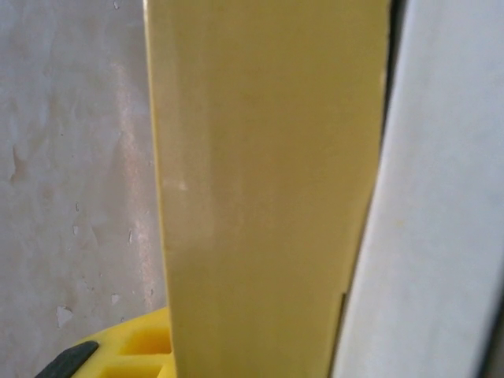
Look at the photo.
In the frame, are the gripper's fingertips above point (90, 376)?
Yes.

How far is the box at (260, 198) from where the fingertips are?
Something like 6 centimetres.

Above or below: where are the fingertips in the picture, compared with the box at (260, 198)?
The fingertips appear below the box at (260, 198) in the picture.

